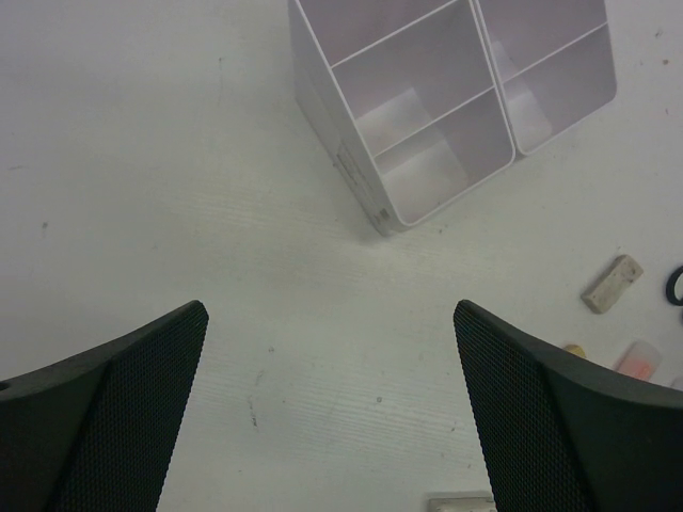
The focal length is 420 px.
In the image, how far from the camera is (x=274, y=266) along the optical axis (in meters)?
0.325

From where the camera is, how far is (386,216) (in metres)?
0.283

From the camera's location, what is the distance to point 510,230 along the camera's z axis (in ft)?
1.150

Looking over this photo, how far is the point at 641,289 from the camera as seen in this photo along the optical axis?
36.1 cm

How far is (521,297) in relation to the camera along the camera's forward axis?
0.348m

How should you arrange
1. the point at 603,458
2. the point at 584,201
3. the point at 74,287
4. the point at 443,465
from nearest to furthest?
1. the point at 603,458
2. the point at 74,287
3. the point at 443,465
4. the point at 584,201

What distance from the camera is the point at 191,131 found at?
325 millimetres

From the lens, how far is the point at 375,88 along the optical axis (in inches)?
11.44

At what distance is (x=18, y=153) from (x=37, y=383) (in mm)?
318

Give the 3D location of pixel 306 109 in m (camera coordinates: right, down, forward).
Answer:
(-0.031, -0.114, 0.316)

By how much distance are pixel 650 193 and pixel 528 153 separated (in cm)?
17.3

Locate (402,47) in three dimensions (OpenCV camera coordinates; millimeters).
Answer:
(33, -127, 248)

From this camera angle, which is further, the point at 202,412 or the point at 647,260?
the point at 647,260

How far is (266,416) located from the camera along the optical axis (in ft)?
1.040

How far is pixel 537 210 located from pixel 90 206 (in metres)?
0.360

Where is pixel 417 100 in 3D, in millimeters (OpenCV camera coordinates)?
(57, -129, 337)

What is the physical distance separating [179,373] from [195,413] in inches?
8.43

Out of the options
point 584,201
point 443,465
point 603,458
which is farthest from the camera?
point 584,201

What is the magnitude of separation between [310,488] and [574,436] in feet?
0.953

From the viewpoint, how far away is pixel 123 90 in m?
0.320

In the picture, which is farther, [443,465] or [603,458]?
[443,465]

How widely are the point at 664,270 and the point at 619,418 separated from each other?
384 mm

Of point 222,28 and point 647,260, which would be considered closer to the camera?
point 222,28
